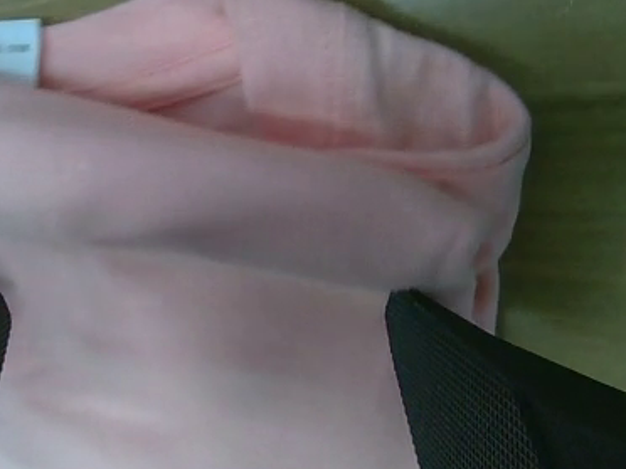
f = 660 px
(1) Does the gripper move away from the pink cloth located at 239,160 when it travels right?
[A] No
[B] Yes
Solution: A
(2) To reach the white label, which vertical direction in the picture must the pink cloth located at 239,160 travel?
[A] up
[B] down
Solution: A
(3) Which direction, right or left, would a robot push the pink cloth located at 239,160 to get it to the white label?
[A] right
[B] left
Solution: B
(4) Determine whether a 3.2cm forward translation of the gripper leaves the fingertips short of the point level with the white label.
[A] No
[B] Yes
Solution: B
